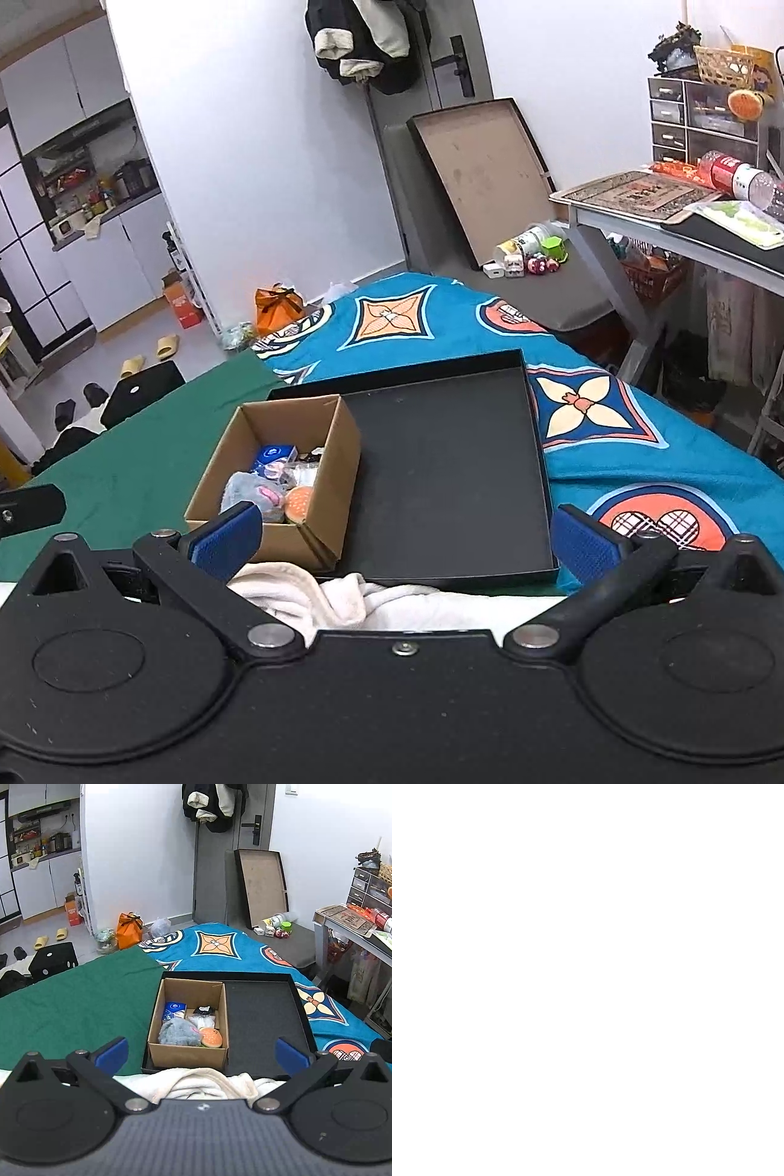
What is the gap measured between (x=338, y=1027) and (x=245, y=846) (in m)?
1.27

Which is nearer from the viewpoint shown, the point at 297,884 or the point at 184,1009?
the point at 184,1009

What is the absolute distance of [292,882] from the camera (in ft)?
3.68

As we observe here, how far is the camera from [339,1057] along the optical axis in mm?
482

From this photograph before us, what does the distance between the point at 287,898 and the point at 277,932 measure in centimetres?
34.8

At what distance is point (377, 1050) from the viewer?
0.15 metres

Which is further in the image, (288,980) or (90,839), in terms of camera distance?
(90,839)

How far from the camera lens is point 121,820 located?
1238 mm

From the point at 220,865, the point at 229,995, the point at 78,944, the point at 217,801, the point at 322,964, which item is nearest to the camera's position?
the point at 229,995

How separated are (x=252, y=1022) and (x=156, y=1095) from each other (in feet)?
1.07

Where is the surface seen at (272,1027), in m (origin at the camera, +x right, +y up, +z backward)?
(0.202, -0.125, -0.563)

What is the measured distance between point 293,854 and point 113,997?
3.818 feet

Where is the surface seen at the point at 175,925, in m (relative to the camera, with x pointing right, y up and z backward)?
(-0.189, 0.504, -2.022)

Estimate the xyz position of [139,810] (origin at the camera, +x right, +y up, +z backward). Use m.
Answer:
(-0.425, 1.236, -1.250)

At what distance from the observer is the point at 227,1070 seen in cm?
46.5

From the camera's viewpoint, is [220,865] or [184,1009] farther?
[220,865]

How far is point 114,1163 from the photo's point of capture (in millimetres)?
35

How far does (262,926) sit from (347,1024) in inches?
25.41

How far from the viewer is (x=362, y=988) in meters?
0.80

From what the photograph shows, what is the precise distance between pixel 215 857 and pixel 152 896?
0.60 metres

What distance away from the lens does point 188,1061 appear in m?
0.42

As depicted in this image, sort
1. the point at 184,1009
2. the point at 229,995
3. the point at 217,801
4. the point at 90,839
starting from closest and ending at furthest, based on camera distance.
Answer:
the point at 184,1009, the point at 229,995, the point at 217,801, the point at 90,839

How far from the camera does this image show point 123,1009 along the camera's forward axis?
614 mm
